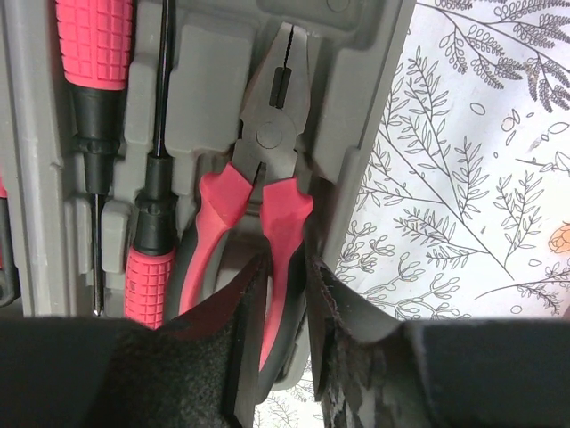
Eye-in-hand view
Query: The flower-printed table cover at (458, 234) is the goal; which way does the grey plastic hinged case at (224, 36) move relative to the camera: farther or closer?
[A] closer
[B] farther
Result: B
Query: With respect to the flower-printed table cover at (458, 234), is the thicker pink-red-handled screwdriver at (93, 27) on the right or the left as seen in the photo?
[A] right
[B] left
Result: B
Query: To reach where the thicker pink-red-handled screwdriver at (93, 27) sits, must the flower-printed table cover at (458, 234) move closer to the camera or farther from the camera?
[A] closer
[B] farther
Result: A
